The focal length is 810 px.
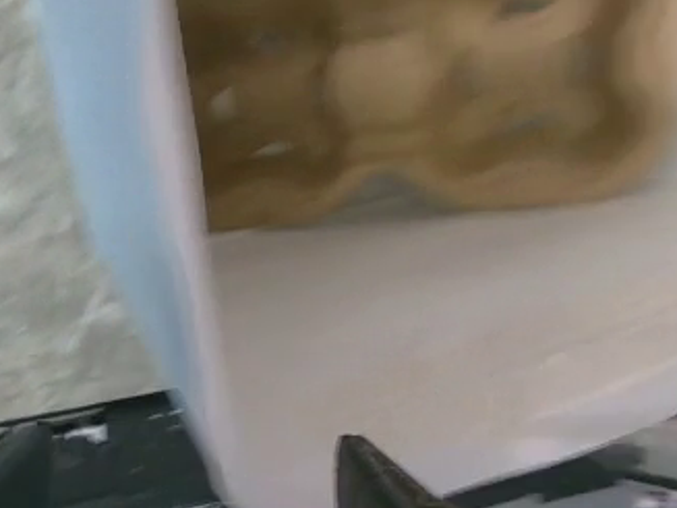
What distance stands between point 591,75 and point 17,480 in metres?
0.277

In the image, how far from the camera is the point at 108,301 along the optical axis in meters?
0.398

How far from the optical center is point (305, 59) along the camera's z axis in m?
0.345

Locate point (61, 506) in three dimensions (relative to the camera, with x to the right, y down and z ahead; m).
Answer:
(-0.149, 0.136, 0.412)

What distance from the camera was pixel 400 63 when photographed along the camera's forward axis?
33.4 centimetres

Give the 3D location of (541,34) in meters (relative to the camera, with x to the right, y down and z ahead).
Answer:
(0.076, -0.082, 0.332)

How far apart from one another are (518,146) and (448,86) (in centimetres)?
3.7

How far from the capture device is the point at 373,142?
344 mm

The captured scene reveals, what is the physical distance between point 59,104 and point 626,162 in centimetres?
23.8

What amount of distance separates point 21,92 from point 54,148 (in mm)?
28

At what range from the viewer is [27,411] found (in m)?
0.395

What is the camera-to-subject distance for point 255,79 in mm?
351

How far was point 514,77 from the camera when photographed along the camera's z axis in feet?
1.106

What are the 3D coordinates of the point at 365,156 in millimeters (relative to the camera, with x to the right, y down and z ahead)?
(10, -39, 345)

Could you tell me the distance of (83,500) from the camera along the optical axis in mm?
417

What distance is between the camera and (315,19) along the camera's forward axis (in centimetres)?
34.1

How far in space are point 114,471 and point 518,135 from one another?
0.263 metres

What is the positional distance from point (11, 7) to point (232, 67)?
101 millimetres
